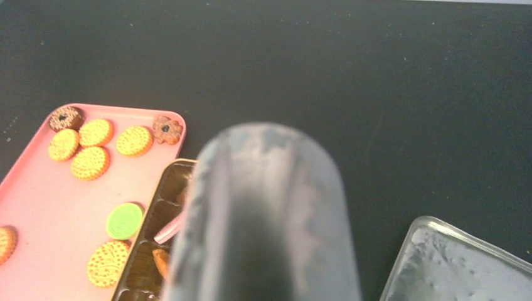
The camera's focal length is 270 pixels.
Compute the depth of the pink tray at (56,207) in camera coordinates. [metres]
Looks like 0.34 m.
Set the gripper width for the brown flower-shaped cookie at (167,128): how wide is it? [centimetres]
Maybe 4 cm.
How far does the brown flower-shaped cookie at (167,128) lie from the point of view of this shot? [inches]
That's 15 in.
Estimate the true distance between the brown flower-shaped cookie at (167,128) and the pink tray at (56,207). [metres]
roughly 0.17 m
